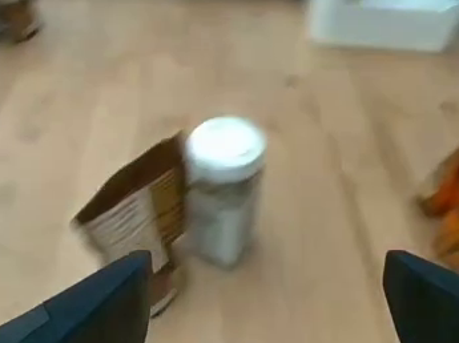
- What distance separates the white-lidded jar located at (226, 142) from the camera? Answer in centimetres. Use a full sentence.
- The depth of the white-lidded jar located at (226, 142) is 25.6 centimetres.
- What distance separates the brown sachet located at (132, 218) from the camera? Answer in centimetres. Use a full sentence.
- The depth of the brown sachet located at (132, 218) is 23.4 centimetres.
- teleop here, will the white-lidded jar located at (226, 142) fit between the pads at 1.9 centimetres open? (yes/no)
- No
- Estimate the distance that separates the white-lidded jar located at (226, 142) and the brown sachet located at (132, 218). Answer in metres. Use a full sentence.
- The distance from the white-lidded jar located at (226, 142) to the brown sachet located at (132, 218) is 0.071 metres.
